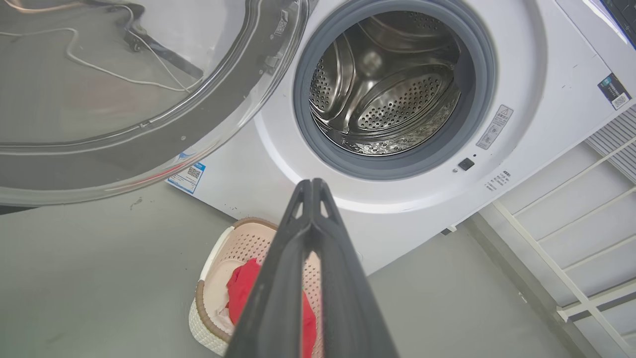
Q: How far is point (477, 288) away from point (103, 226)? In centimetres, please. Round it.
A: 148
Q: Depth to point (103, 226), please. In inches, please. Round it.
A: 19
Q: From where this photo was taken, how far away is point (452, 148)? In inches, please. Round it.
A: 19
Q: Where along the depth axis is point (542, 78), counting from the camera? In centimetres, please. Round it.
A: 36
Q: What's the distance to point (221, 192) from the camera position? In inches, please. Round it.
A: 24
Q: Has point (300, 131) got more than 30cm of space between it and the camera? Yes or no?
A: yes
